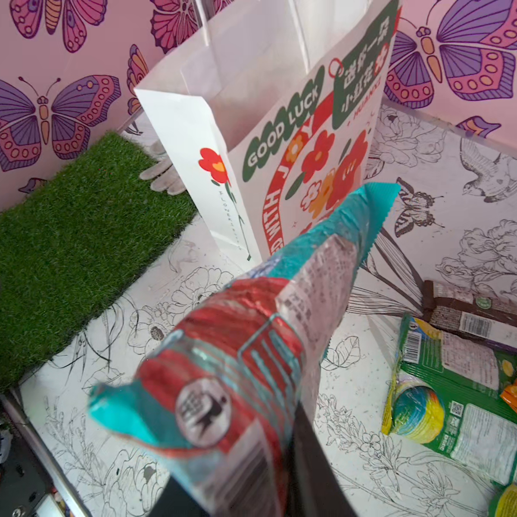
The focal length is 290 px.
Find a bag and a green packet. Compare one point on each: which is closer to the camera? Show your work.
Bag: at (301, 94), depth: about 19.2 cm
Green packet: at (447, 410), depth: about 30.7 cm
Compare the depths: 19.2 < 30.7
Closer: bag
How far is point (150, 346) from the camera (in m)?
0.407
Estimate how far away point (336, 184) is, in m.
0.342
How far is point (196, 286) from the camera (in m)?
0.433
